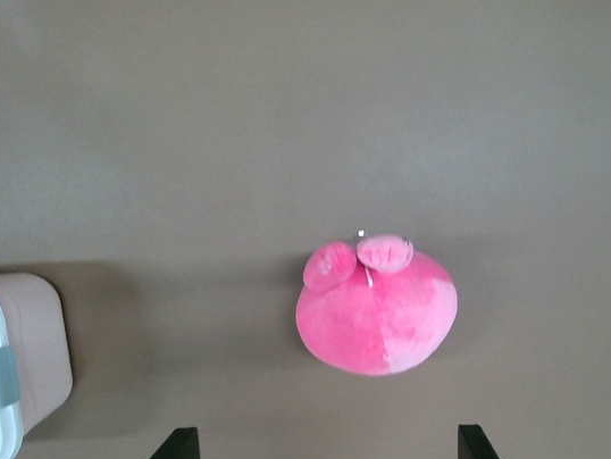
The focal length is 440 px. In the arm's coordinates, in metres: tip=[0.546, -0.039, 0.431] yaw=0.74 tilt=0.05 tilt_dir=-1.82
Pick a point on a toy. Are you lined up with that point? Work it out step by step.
Toy: at (379, 307)
Where the gripper would land: (357, 291)
Offset right in the picture ≈ 0.023 m
Offset up in the picture ≈ -0.015 m
Picture right, in the arm's axes = (cos(yaw), sin(yaw)) = (cos(0.74), sin(0.74)) = (0.738, 0.674)
Picture up, in the arm's axes = (-sin(yaw), cos(yaw)) = (-0.674, 0.738)
Move = offset right * picture right + offset up * picture up = 0.023 * (0.738, 0.674) + (-0.015) * (-0.674, 0.738) = (0.027, 0.004) m
Goal = tip + move = (0.546, -0.039) + (0.027, 0.004) = (0.573, -0.035) m
Distance to move = sqrt(0.027^2 + 0.004^2) = 0.027 m
Lined up (within 0.02 m)? 0.027 >= 0.02, so no
